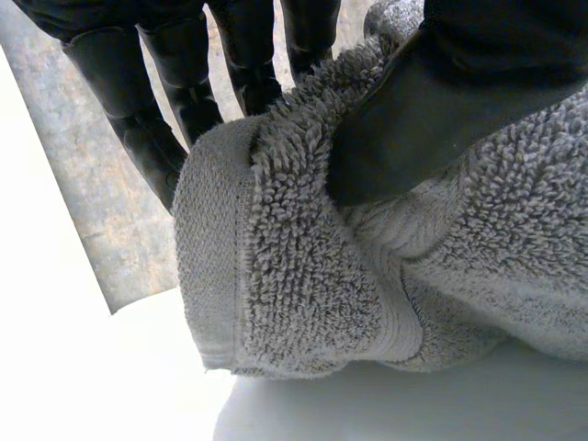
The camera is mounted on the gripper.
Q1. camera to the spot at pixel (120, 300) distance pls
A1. The spot at pixel (120, 300) appears at a camera distance of 64.6 centimeters.

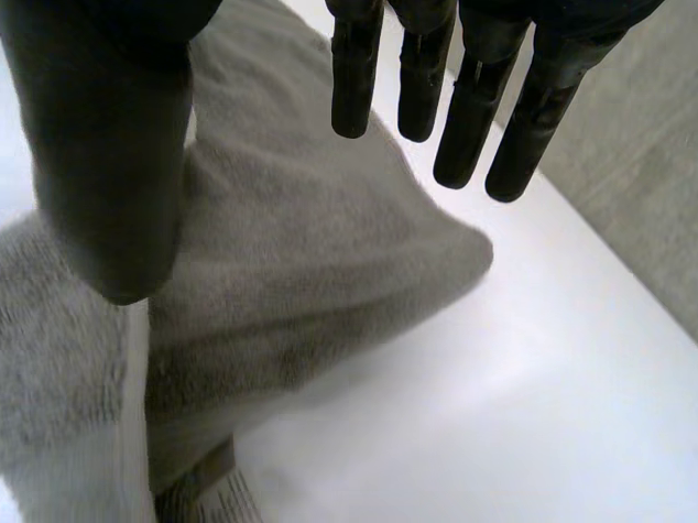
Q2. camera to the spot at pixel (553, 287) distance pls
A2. The spot at pixel (553, 287) appears at a camera distance of 46.2 centimeters.

